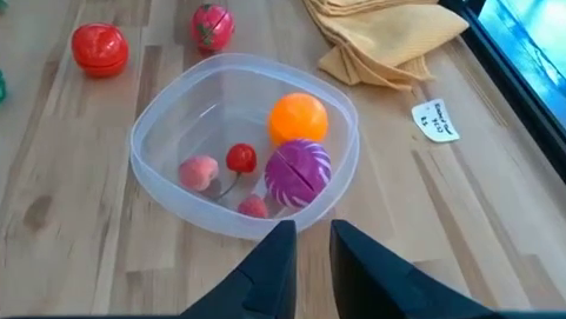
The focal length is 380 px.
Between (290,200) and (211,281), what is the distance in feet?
0.279

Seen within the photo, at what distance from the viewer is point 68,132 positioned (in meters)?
0.360

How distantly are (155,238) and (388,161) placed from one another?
0.224 m

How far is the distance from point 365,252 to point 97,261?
0.854 feet

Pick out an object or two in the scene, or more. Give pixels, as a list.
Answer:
- tupperware [239, 145]

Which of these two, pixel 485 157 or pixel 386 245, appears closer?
pixel 386 245

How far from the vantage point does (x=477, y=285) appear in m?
0.296

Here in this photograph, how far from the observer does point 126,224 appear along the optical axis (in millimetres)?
304

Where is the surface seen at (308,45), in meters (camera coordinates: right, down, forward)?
(0.032, -0.143, 0.483)

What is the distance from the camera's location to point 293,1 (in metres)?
0.550

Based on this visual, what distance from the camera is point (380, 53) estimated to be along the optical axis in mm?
445

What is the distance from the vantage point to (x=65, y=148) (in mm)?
347

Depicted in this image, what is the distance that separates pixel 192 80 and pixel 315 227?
0.713ft

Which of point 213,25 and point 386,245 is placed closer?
point 386,245

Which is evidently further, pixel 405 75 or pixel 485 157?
pixel 405 75

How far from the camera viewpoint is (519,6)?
9.472ft

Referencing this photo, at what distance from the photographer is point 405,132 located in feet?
1.309

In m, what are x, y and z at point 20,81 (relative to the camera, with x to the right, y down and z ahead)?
(-0.277, -0.082, 0.400)
